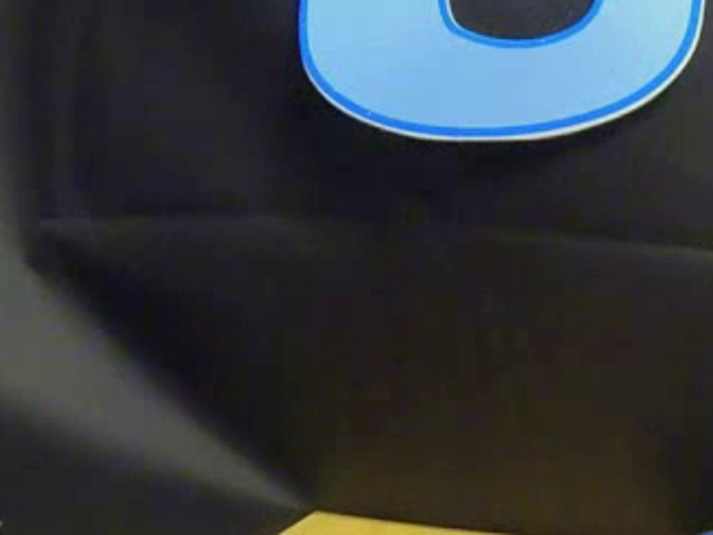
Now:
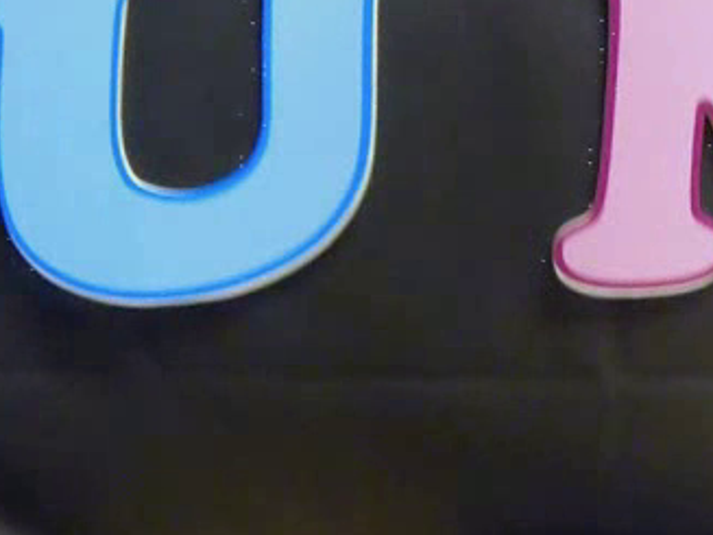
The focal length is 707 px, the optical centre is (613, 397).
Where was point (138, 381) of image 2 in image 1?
[404, 232]
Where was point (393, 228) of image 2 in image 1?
[706, 101]
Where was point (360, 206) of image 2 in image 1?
[685, 70]
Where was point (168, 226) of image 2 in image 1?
[490, 68]
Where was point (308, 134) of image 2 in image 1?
[640, 5]
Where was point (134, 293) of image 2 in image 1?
[437, 129]
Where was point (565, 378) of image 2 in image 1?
out of view
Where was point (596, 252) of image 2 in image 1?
out of view
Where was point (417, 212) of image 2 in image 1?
out of view
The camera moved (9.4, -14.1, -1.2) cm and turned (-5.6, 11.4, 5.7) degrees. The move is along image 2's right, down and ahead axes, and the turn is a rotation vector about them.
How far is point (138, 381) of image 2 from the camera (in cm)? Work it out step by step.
Match in image 1: (404, 232)
Lens distortion: too large to triangulate
Estimated depth ≈ 42.8 cm
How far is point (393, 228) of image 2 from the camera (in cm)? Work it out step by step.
Match in image 1: (706, 101)
Lens distortion: too large to triangulate
Estimated depth ≈ 41.3 cm
